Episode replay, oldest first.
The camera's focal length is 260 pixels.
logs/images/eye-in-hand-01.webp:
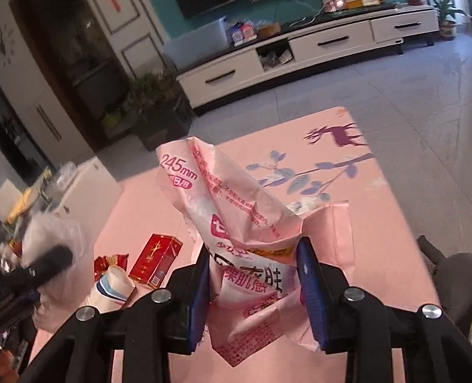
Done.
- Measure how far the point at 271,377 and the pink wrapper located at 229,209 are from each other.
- 22.1 centimetres
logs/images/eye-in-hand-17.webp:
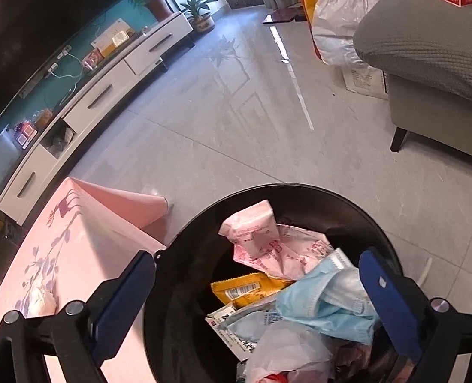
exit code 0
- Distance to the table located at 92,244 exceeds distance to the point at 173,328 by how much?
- 10.0 centimetres
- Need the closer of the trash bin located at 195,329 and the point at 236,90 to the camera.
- the trash bin located at 195,329
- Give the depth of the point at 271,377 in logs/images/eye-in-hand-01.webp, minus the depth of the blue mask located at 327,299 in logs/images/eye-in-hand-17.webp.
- 5.9 centimetres
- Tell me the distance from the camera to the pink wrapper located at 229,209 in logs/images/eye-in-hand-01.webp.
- 9.7 centimetres
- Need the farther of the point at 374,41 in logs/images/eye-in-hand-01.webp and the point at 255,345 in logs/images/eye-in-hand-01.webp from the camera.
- the point at 374,41 in logs/images/eye-in-hand-01.webp
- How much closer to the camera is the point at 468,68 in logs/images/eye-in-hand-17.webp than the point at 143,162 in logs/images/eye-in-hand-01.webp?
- 160.2 centimetres
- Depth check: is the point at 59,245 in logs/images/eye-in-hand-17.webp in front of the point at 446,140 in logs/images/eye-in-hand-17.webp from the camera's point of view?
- yes
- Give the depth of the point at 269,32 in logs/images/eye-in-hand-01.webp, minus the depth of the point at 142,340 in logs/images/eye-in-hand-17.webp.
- 134.0 centimetres
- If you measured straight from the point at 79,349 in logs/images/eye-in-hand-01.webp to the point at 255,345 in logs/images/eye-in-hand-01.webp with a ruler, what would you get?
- 7.1 centimetres
